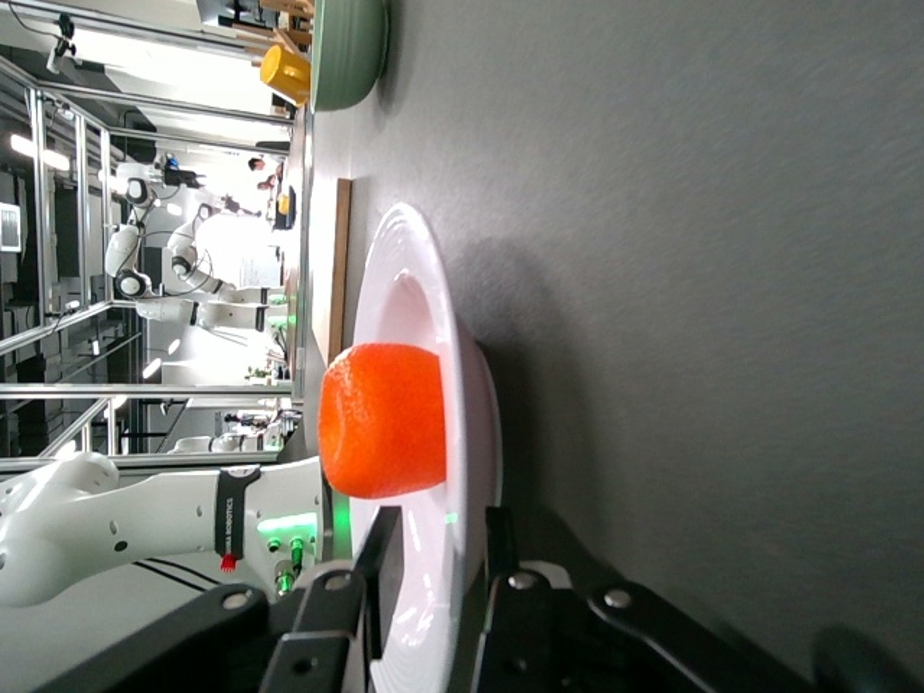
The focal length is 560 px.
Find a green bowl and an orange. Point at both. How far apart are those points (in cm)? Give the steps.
Green bowl: pixel (351, 28), depth ≈ 44.0 cm
Orange: pixel (380, 417), depth ≈ 20.6 cm
Offset in the image plane ≈ 28.6 cm
Depth offset = 44.0 - 20.6 = 23.4 cm
Total distance = √(offset in the image plane² + depth offset²) = √(28.6² + 23.4²) = 37.0 cm
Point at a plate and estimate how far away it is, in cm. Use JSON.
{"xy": [406, 303], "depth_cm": 27.6}
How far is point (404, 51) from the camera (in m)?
0.409
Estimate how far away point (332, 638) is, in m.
0.095
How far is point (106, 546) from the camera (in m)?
0.664
